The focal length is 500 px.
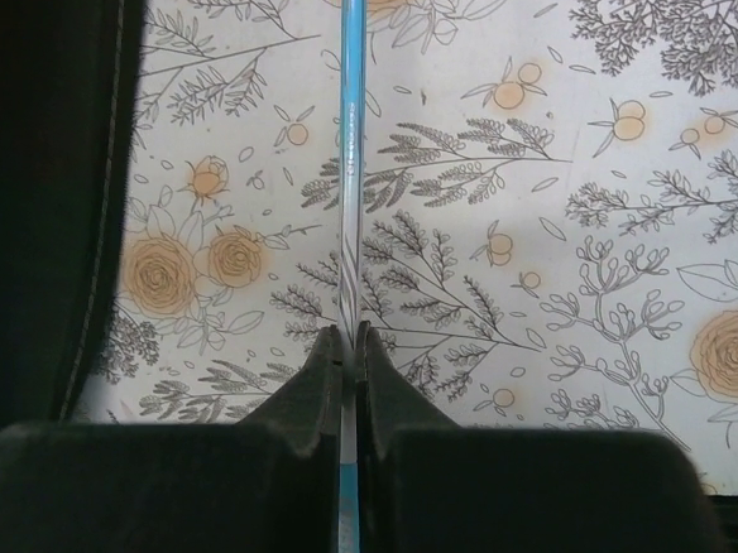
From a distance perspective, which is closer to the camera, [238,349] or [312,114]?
[312,114]

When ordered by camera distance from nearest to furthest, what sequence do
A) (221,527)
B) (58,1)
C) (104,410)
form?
(221,527) < (58,1) < (104,410)

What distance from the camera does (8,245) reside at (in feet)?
0.785

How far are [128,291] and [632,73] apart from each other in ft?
0.796

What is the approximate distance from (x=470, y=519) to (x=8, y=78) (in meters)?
0.276

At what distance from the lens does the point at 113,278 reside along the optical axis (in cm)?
24.4

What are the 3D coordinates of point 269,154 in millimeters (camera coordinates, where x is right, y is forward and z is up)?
(-44, 219, 54)

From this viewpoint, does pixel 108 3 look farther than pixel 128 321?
No

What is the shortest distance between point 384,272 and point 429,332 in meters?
0.034

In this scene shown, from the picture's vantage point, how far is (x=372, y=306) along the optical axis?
22.5 centimetres

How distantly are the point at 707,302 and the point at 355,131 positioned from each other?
0.161 metres

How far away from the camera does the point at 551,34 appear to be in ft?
0.630

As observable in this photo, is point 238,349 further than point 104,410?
No

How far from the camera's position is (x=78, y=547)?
29mm

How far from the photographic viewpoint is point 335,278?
225 millimetres

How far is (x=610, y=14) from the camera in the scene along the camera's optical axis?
7.39 inches

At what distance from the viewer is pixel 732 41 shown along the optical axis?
18.3 centimetres

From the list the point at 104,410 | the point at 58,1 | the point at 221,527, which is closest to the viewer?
the point at 221,527

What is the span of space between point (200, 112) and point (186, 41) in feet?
0.102

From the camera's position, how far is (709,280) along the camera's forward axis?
0.200 m

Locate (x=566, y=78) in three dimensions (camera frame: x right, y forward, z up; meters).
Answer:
(0.077, 0.194, 0.077)

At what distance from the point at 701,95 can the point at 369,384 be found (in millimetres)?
178

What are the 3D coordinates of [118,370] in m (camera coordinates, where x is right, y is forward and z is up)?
(-0.131, 0.254, -0.049)
